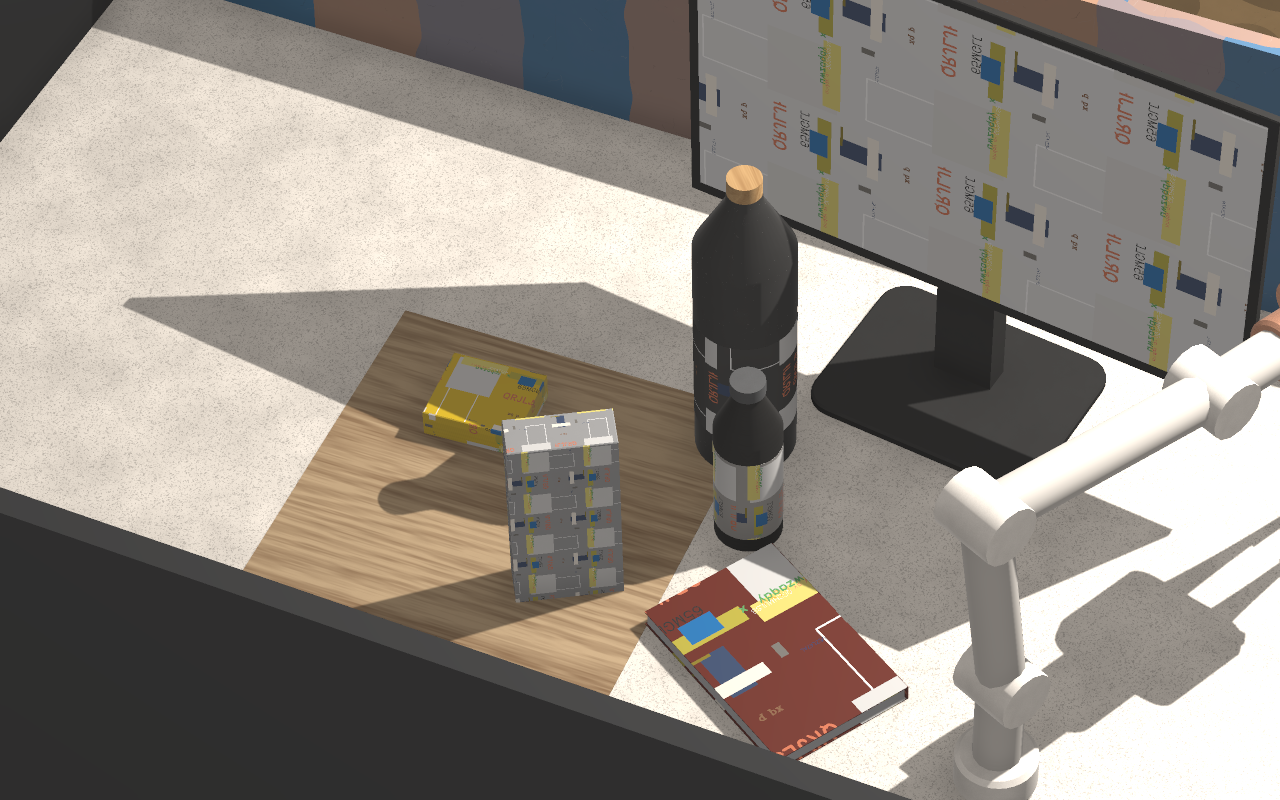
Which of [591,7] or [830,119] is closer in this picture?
[830,119]

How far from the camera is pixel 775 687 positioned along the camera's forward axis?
3460 millimetres

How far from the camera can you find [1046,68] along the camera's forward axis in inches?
132.74

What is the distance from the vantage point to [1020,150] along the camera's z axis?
11.321 ft

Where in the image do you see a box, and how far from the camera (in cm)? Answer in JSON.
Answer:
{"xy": [563, 504], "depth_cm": 346.4}

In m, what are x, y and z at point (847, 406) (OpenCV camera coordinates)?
(0.179, 0.006, 3.678)

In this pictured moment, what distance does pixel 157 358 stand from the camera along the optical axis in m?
3.75

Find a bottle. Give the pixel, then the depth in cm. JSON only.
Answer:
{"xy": [748, 465], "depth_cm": 350.2}

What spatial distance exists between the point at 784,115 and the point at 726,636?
444 millimetres

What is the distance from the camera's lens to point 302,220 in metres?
3.86

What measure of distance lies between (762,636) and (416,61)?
785 mm

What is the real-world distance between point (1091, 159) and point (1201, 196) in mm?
97

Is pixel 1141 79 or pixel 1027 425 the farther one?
pixel 1027 425

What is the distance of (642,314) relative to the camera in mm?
3773

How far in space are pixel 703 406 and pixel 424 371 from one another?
10.84 inches

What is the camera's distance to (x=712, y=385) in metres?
3.57

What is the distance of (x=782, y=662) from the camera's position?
3.48m

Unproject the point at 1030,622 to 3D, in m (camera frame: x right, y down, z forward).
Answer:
(0.323, 0.184, 3.523)

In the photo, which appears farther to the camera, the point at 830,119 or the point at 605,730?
the point at 830,119
